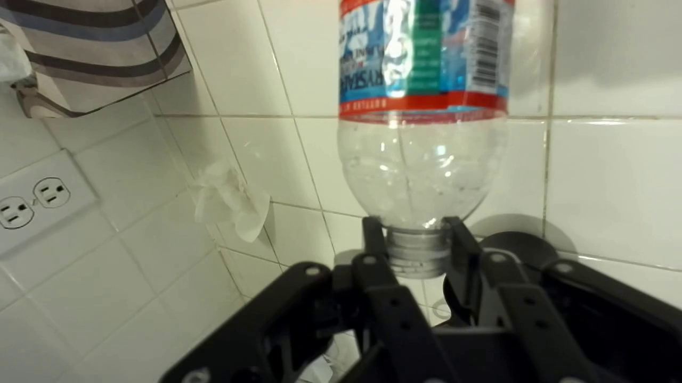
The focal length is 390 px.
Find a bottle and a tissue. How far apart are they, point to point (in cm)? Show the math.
Bottle: at (424, 47), depth ≈ 11.5 cm
Tissue: at (233, 201), depth ≈ 47.1 cm
Difference in the image plane ≈ 16.6 cm
Depth difference = 47.1 - 11.5 = 35.6 cm
Total distance = √(difference in the image plane² + depth difference²) = √(16.6² + 35.6²) = 39.3 cm
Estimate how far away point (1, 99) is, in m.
0.391
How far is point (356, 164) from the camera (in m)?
0.136
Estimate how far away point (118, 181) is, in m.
0.490
